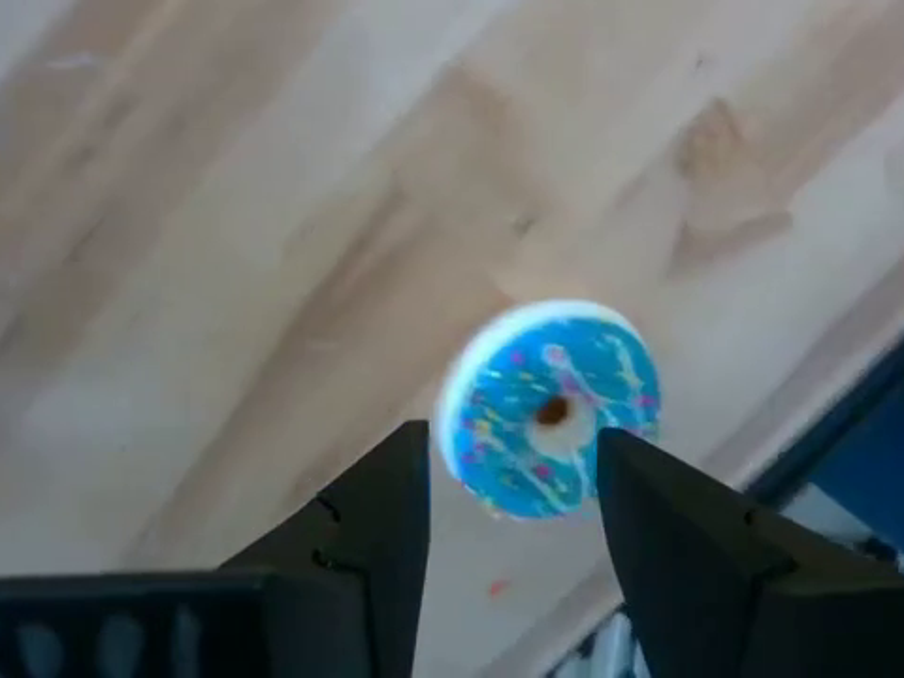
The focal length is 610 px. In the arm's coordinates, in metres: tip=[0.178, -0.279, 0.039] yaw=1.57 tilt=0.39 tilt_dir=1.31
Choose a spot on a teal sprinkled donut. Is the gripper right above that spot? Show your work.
Teal sprinkled donut: pixel (547, 434)
Where the gripper would land: (488, 408)
Offset right in the image ≈ 0.013 m
Offset up in the image ≈ -0.008 m
Image right, in the arm's axes = (cos(yaw), sin(yaw)) = (cos(1.57), sin(1.57)) = (0.001, 1.000)
Image up, in the arm's axes = (-sin(yaw), cos(yaw)) = (-1.000, 0.001)
Move = offset right × image right + offset up × image up = 0.013 × (0.001, 1.000) + (-0.008) × (-1.000, 0.001) = (0.008, 0.013) m
New position = tip + move = (0.178, -0.279) + (0.008, 0.013) = (0.186, -0.266) m
Distance to move = √(0.008² + 0.013²) = 0.015 m
Lined up (within 0.02 m)? 0.015 < 0.02, so yes
